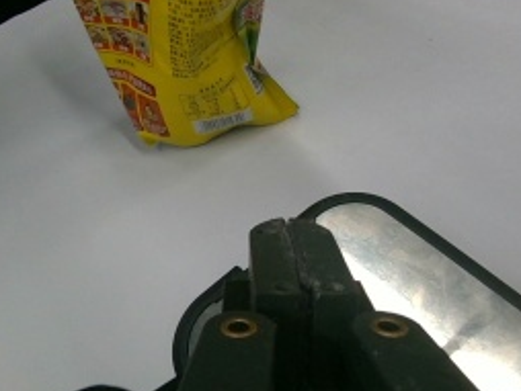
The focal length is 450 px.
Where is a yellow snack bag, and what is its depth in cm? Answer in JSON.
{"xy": [175, 35], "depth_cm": 20.4}
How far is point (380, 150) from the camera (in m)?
0.245
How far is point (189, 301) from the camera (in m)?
0.220
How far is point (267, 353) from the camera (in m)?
0.067
